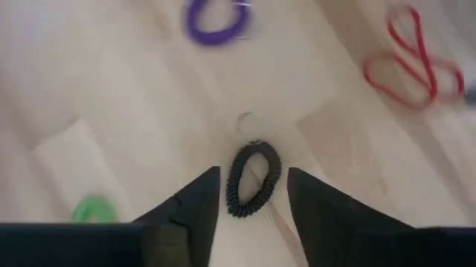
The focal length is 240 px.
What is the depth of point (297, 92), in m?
0.186
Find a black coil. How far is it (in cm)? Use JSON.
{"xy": [240, 210], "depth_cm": 18.3}
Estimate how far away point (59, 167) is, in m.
0.180
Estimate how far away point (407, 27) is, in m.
0.190
